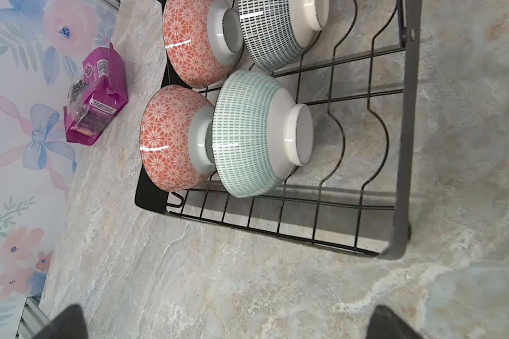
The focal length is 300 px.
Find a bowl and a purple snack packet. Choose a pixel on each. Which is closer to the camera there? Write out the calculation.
Bowl: pixel (262, 126), depth: about 24.2 cm
Purple snack packet: pixel (99, 93), depth: about 57.6 cm
Comparison: 24.2 < 57.6
Closer to the camera: bowl
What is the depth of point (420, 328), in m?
0.220
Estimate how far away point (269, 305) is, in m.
0.300
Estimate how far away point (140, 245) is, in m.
0.460
